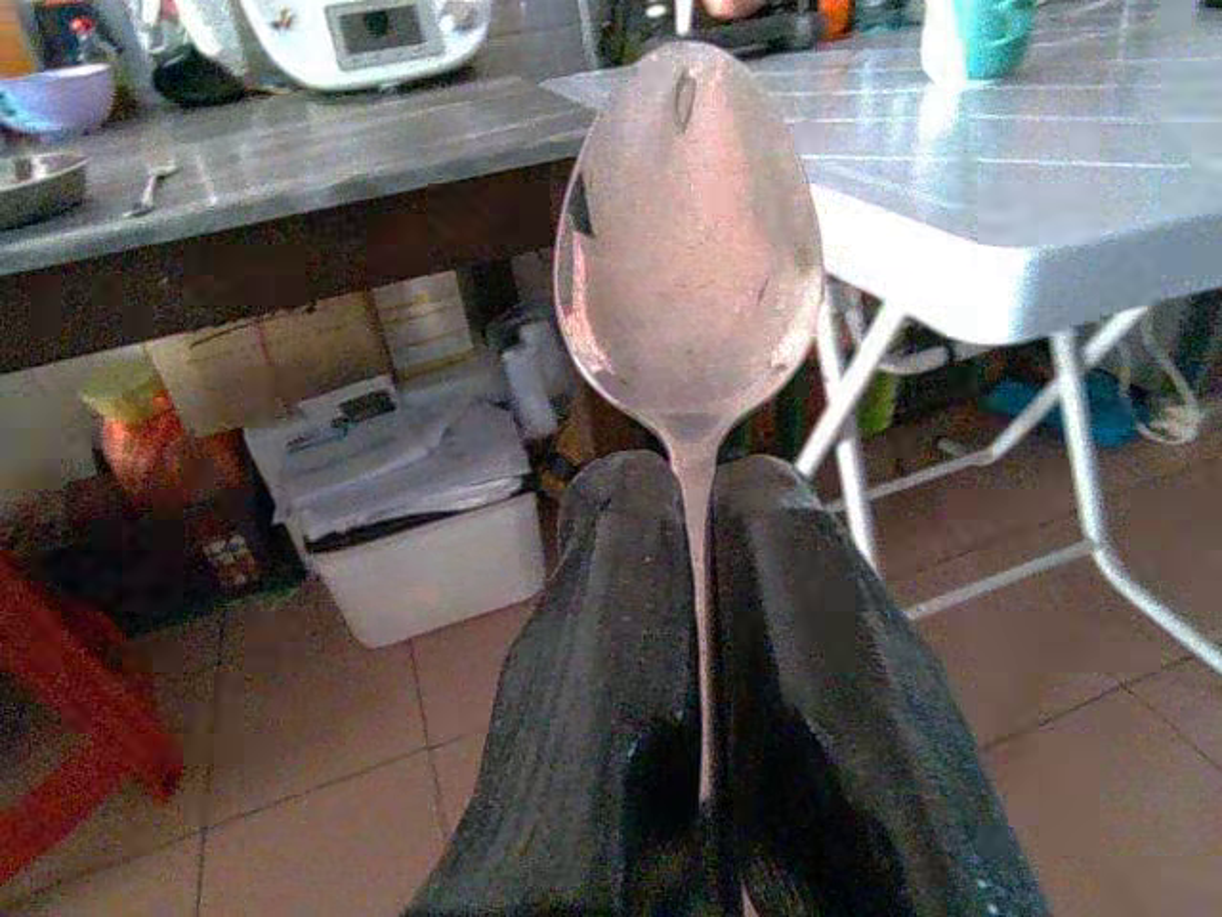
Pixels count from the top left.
Q1. Depth-wise, the white box near 426,577 or the spoon near 690,262: which comes first? Return JSON.
A1. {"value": "spoon"}

Q2. longest dimension the white box near 426,577
Give it in cm. Return JSON.
A2. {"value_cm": 28.5}

Q3. How far apart, point to point, are the spoon near 690,262 and the white box near 426,577 in cm? Return JSON.
A3. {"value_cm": 100.7}

